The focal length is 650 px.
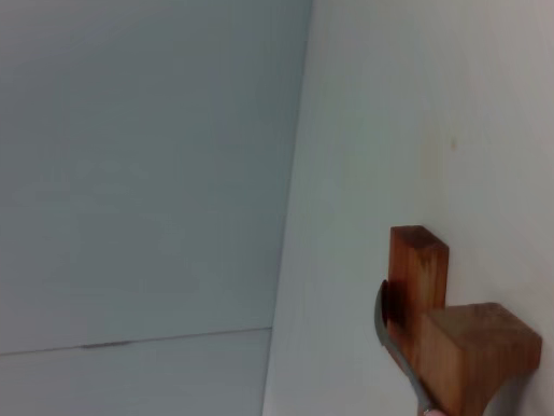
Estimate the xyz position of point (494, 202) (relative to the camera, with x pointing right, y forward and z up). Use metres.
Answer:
(0.081, 0.244, 0.002)

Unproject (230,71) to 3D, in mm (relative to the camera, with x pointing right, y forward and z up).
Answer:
(-37, 520, 109)

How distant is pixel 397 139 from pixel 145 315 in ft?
1.395

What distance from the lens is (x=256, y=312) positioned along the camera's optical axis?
0.714 m

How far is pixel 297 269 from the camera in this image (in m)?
0.596

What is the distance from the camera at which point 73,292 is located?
0.643 metres

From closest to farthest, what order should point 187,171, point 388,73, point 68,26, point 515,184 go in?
point 515,184 → point 388,73 → point 68,26 → point 187,171

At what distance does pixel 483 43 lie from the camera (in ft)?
0.807

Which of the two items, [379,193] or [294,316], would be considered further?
[294,316]

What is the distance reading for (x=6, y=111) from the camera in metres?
0.507

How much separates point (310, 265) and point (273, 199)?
93mm

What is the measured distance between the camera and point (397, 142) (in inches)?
13.29

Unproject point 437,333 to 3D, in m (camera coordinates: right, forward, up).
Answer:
(0.057, 0.232, -0.044)

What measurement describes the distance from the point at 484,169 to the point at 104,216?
1.352 feet

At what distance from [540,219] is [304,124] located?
0.339 meters

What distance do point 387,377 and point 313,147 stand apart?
0.208 m

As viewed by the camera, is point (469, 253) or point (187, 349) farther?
point (187, 349)

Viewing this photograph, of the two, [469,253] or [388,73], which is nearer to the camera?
[469,253]

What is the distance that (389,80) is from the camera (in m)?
0.344

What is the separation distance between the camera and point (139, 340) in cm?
70.7

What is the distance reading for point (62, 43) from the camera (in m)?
0.481

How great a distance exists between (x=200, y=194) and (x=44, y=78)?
0.549 feet

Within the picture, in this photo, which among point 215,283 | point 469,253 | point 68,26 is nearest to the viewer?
point 469,253
